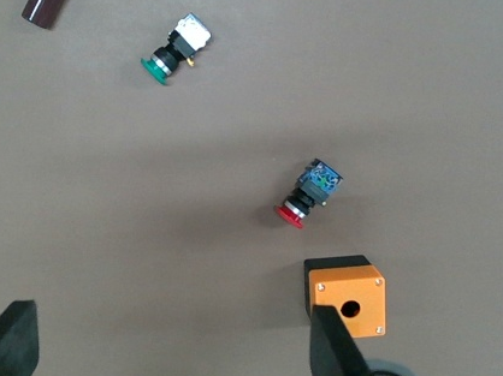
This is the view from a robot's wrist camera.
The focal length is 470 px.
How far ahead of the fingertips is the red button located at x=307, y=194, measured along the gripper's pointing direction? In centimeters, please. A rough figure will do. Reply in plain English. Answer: Moving straight along its axis, the tool tip reaches the level of the red button located at x=307, y=194 after 36 cm.
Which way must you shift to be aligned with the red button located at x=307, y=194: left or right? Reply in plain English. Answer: From the hand's current position, the red button located at x=307, y=194 is to the right.
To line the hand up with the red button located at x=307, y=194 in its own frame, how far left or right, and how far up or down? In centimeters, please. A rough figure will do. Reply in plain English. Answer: The alignment correction needed for the red button located at x=307, y=194 in the tool frame is 13 cm right and 4 cm down.
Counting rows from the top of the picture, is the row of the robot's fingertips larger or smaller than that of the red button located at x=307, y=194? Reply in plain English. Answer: The row number is larger for the robot's fingertips.
